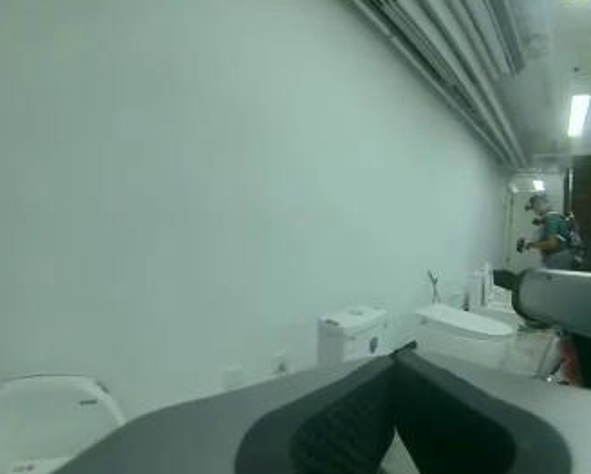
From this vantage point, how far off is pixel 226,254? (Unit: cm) 104.3 centimetres.
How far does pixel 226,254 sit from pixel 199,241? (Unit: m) 0.110 metres.
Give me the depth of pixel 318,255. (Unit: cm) 128.9 centimetres.
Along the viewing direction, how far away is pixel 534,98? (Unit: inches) 69.8 inches.
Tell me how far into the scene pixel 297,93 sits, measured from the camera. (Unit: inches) 44.8 inches.
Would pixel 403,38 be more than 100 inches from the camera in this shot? Nope.
